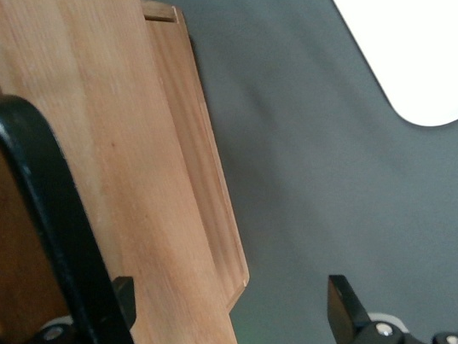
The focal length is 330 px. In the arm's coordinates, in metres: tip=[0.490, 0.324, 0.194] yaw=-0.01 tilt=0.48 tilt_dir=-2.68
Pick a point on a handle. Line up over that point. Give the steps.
Handle: pixel (52, 210)
Where the gripper would land: (326, 155)
Error right in the image ≈ -0.016 m
Error up in the image ≈ 0.063 m (measured parallel to the ground, though from here the point appears below the landing spot)
Image right, in the arm's axes = (cos(yaw), sin(yaw)) = (cos(-0.01), sin(-0.01)) = (1.000, -0.010)
Image up, in the arm's axes = (-sin(yaw), cos(yaw)) = (0.010, 1.000)
Move = error right · image right + error up · image up = -0.016 · (1.000, -0.010) + 0.063 · (0.010, 1.000) = (-0.015, 0.063) m
Goal = tip + move = (0.490, 0.324) + (-0.015, 0.063) = (0.475, 0.387) m
Length of the move = √((-0.015)² + 0.063²) = 0.065 m
Lined up to begin with (within 0.02 m)? 0.065 ≥ 0.02, so no
